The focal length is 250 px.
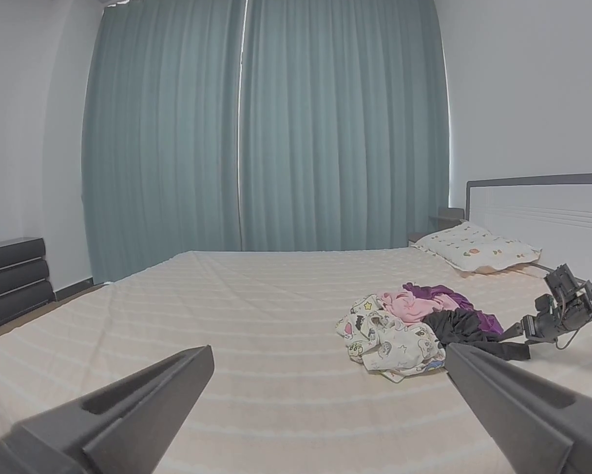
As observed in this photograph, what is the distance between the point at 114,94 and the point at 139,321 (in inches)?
91.10

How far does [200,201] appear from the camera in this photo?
78.72 inches

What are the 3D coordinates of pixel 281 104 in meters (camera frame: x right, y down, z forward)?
(-0.127, -1.026, 1.822)

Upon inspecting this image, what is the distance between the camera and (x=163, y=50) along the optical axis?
1.802m

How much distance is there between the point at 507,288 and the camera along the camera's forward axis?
75.9 cm

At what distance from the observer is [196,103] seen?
6.125 ft

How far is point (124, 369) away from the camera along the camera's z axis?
0.476m

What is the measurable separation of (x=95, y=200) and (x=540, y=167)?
3320mm

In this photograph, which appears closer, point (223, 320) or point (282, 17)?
point (223, 320)

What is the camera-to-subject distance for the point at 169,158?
6.441ft

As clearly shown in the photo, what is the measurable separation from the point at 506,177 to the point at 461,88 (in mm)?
854

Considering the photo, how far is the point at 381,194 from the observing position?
6.190 ft

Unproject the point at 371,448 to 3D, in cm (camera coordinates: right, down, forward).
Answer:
(10.1, 31.0, 29.5)

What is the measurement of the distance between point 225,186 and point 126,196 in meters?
0.970

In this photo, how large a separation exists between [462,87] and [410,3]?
0.992 m

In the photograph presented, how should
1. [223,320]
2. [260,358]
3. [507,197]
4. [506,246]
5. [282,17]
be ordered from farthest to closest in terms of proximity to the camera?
[282,17]
[507,197]
[506,246]
[223,320]
[260,358]

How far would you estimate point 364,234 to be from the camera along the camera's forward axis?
6.385 feet

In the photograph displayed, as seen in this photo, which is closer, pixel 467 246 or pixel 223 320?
pixel 223 320

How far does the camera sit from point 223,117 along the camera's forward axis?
1.871 metres

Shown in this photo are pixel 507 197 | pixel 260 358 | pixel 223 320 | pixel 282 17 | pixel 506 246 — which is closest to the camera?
pixel 260 358

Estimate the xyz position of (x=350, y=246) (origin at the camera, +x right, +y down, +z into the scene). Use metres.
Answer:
(0.429, 0.073, 1.967)

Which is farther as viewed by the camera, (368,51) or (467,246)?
(368,51)

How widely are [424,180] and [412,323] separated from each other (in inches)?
65.20
